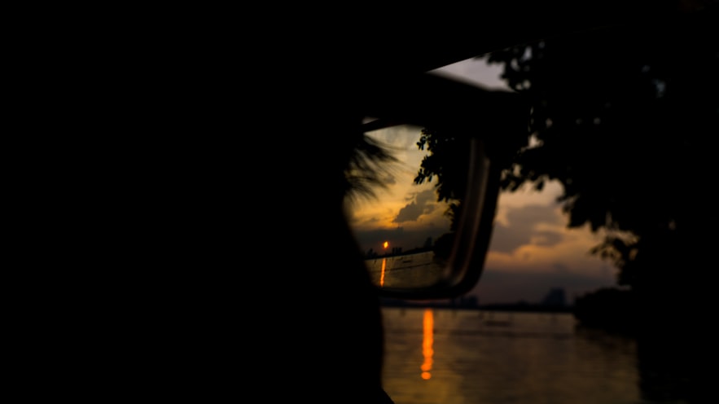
Check whether the width of the mirror frame is under 30 cm. Yes or no?
Answer:
Yes
i need the depth for the mirror housing
Answer:
The estimated depth of the mirror housing from the camera is 74.0 cm.
What's the distance from my viewpoint to the mirror frame?
Answer:
The camera's distance to the mirror frame comes out to 73.1 cm.
please estimate depth for the mirror glass
Answer:
The mirror glass appears at a camera distance of 74.7 cm.
